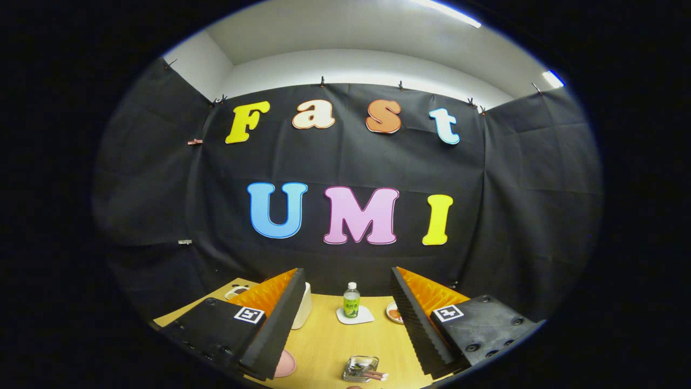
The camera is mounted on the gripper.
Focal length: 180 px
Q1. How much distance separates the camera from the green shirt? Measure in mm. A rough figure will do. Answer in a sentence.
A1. I don't see a green shirt.

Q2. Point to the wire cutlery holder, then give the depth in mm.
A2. No wire cutlery holder in view, so I can't say.

